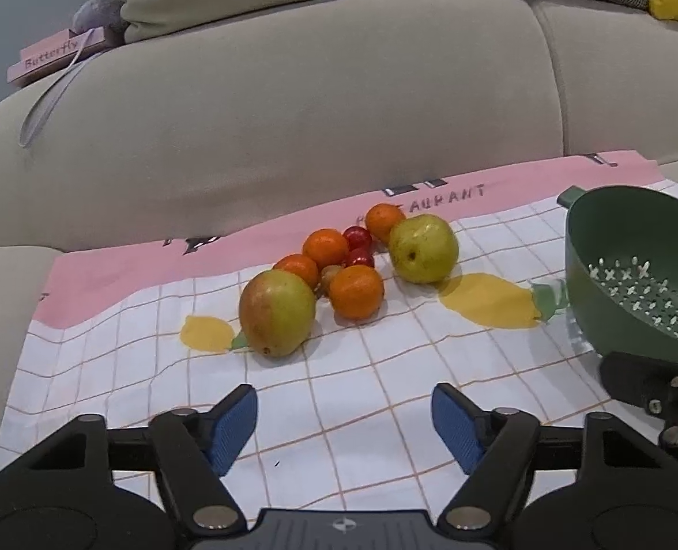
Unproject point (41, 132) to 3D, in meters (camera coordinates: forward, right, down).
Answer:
(0.472, -0.414, -0.203)

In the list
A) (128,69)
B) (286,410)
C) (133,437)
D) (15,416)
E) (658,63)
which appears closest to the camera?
(133,437)

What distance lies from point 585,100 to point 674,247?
1.114ft

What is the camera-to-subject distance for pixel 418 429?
0.263 metres

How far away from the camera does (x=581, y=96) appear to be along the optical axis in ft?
1.802

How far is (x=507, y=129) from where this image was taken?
21.73 inches

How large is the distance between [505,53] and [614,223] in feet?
1.069

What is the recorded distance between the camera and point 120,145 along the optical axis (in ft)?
1.622

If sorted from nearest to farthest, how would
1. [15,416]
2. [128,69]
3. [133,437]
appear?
[133,437] → [15,416] → [128,69]

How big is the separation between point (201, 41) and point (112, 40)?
0.172 meters

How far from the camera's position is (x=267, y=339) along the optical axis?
0.323m

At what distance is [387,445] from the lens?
0.263 metres

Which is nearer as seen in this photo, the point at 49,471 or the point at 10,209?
the point at 49,471

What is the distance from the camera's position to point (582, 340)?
309 millimetres

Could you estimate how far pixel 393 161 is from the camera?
0.546m

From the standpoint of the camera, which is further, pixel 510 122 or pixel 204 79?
pixel 510 122

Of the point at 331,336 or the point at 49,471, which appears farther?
the point at 331,336

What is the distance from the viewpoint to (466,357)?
302 mm

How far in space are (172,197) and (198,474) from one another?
508 millimetres

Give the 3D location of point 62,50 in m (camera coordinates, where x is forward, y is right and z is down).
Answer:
(0.495, -0.425, -0.350)

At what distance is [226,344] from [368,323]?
123 mm

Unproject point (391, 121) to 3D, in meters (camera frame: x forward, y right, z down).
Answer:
(0.531, 0.068, -0.199)

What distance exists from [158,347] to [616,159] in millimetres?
642
